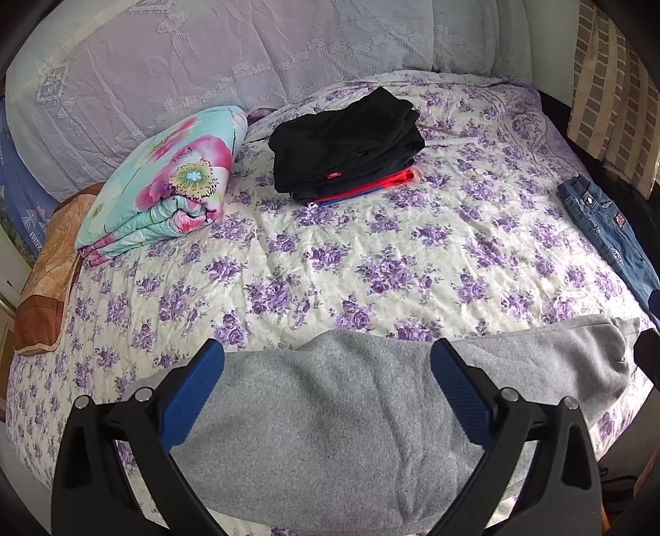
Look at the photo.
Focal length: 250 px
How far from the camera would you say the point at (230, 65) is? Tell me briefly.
49.2 cm or so.
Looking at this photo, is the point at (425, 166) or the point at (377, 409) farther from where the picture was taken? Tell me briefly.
That would be the point at (425, 166).
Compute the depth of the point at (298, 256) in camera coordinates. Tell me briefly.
About 36.9 cm from the camera.
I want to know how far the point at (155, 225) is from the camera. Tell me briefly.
The depth is 40.8 cm.
